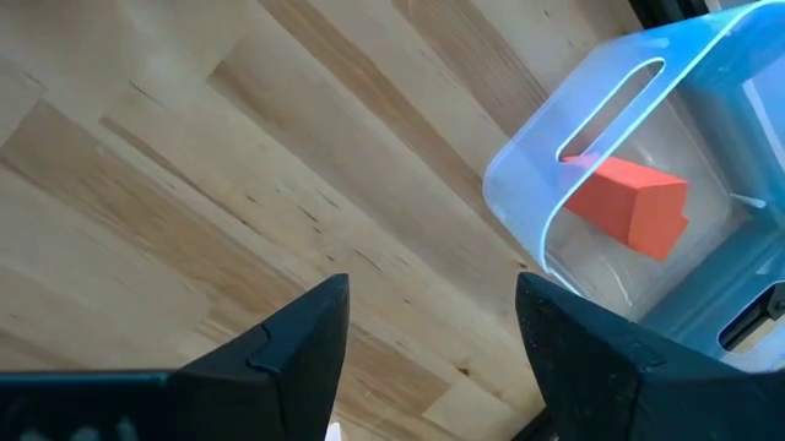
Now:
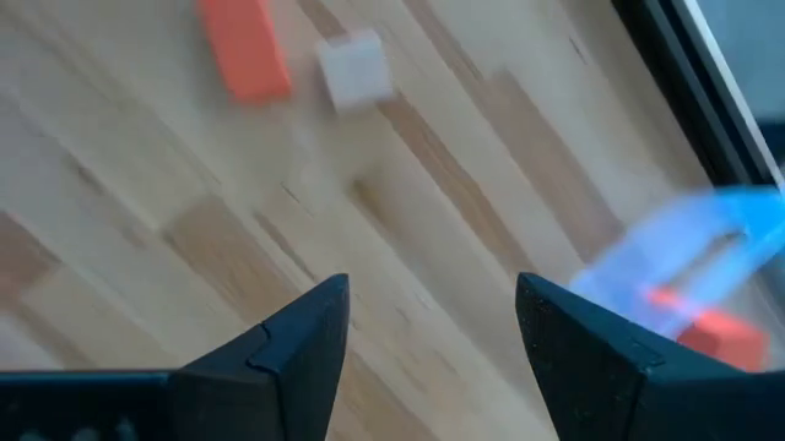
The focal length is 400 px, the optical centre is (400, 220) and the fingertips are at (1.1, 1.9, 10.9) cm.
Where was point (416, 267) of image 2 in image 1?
[312, 161]
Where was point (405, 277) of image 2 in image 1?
[302, 173]
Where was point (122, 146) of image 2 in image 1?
out of view
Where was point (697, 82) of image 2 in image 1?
out of view
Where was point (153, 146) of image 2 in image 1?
out of view
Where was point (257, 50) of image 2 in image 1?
out of view
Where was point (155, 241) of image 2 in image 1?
out of view
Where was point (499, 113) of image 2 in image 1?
out of view
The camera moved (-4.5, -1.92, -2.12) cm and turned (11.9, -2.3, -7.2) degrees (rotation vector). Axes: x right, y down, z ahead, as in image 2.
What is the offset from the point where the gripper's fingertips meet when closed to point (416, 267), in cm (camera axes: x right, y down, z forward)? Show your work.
Same point in image 1: (312, 161)
Lens distortion: small
Corrected for the turn = (312, 161) rotated by (-11.9, 2.3, 7.2) degrees = (332, 235)
Disparity in x = 332 - 416 = -84 px
Pixels from centre = 332 - 400 = -68 px
Depth = (focal length · move right - pixels from centre · move ahead) / disparity = (400 · (-4.5) - (-68) · (-2.12)) / (-84) = (-1800 - 144.16) / (-84) = -1944.16 / (-84) = 23.1 cm
Right of the camera = (x - centre x) · depth / focal length = (416 - 400) · 23.1 / 400 = 0.9 cm
Down from the camera = (y - centre y) · depth / focal length = (267 - 220) · 23.1 / 400 = 2.7 cm
From the fingertips = (right, down, depth) - fingertips = (0.9, 2.7, 23.1) - (1.1, 1.9, 10.9) = (-0.2, 0.8, 12.2) cm
If I closed now, would that point be between the fingertips? no
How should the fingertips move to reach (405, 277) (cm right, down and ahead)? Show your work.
Same point in image 1: (302, 173)
Lens distortion: small
Corrected for the turn = (302, 173) rotated by (-11.9, 2.3, 7.2) degrees = (321, 245)
Disparity in x = 321 - 405 = -84 px
Pixels from centre = 321 - 400 = -79 px
Depth = (focal length · move right - pixels from centre · move ahead) / disparity = (400 · (-4.5) - (-79) · (-2.12)) / (-84) = (-1800 - 167.48) / (-84) = -1967.48 / (-84) = 23.4 cm
Right of the camera = (x - centre x) · depth / focal length = (405 - 400) · 23.4 / 400 = 0.3 cm
Down from the camera = (y - centre y) · depth / focal length = (277 - 220) · 23.4 / 400 = 3.3 cm
From the fingertips = (right, down, depth) - fingertips = (0.3, 3.3, 23.4) - (1.1, 1.9, 10.9) = (-0.8, 1.4, 12.5) cm
If I closed now, would that point be between the fingertips? no
